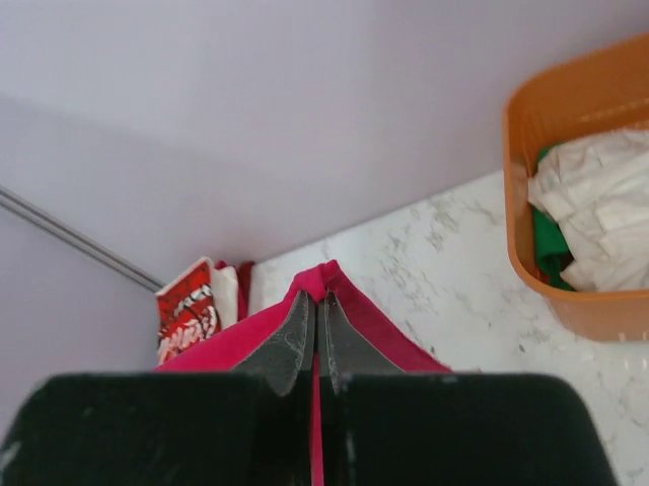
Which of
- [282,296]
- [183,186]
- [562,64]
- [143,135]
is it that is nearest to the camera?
[562,64]

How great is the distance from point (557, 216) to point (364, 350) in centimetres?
54.7

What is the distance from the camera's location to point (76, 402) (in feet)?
0.106

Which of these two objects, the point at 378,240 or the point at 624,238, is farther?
the point at 378,240

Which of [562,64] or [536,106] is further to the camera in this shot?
[536,106]

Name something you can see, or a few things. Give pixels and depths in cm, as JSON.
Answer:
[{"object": "green cloth", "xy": [553, 253], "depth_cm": 52.1}, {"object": "orange tub", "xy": [553, 294], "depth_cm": 39.8}]

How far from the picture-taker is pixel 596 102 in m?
0.585

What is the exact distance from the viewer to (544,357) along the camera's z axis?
523mm

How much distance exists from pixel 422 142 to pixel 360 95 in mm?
145

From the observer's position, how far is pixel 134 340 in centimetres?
101.1

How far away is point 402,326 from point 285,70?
0.454 m

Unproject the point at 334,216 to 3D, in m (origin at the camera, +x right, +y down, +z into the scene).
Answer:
(0.025, -0.060, 0.858)

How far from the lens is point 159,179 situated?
2.623 ft

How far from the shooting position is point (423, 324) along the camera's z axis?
2.134 ft

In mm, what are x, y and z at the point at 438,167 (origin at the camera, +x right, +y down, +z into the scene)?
(217, -143, 740)

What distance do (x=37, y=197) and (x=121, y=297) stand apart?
1.001 ft

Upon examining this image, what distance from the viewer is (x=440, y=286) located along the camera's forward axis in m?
0.672

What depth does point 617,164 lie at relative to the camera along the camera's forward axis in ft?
1.725
